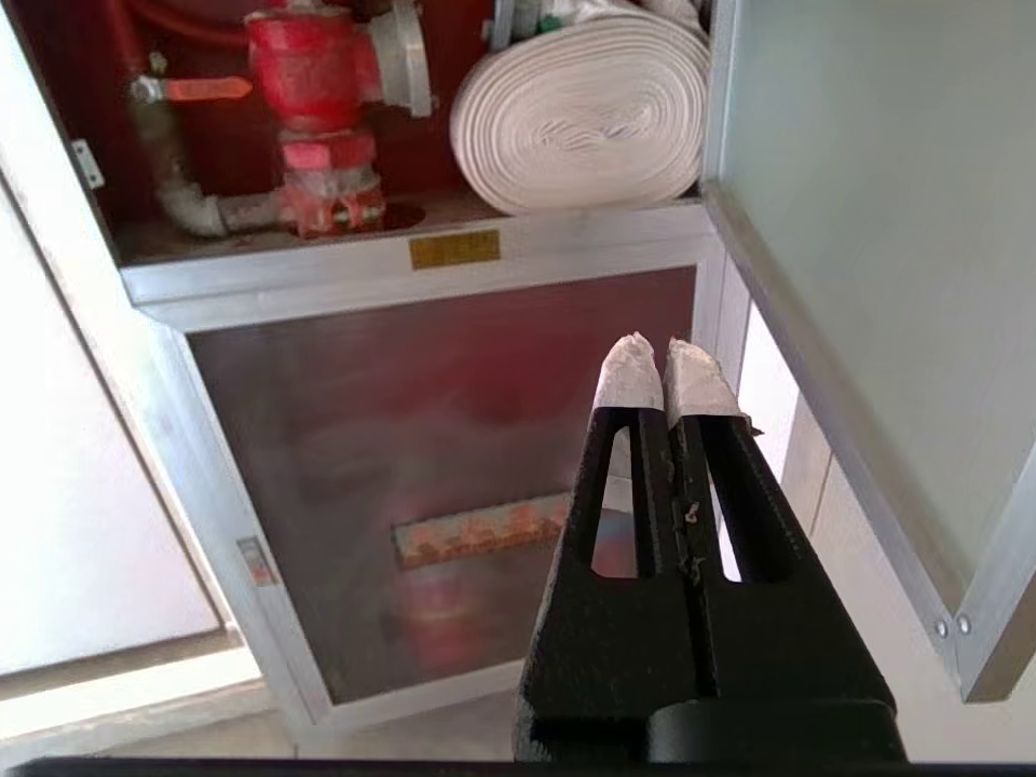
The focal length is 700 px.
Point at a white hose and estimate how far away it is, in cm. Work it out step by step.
Position in the image: (576, 125)
Edge pixels: (451, 122), (705, 106)
Span in pixels = √((705 − 451)² + (122 − 106)²) = 255 px
Physical span ≈ 25.8 cm
Depth = focal length × physical span ÷ span in pixels = 700 × 25.8 ÷ 255 = 70.8 cm
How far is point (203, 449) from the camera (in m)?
0.765
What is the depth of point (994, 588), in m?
0.283
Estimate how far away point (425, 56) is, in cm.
69.1
